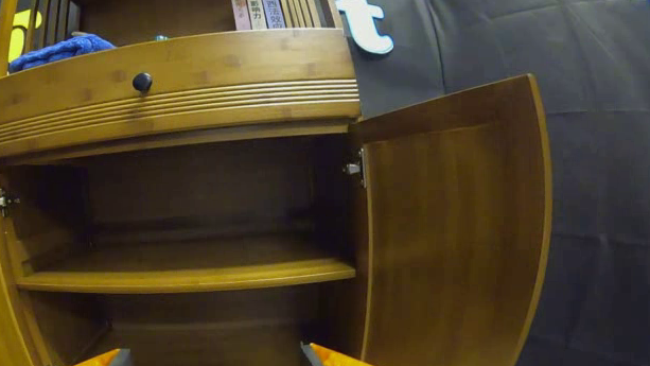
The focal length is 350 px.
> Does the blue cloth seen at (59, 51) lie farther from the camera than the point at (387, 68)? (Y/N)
N
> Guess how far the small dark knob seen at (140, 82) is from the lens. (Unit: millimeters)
The distance between the lens and the small dark knob seen at (140, 82) is 367 millimeters.
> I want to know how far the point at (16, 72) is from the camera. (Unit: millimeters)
The depth at the point at (16, 72) is 357 millimeters.
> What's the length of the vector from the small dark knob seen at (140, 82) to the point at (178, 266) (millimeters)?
From the small dark knob seen at (140, 82) to the point at (178, 266) it is 343 millimeters.
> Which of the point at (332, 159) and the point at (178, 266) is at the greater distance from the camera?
Of the point at (332, 159) and the point at (178, 266), the one farther from the camera is the point at (332, 159).
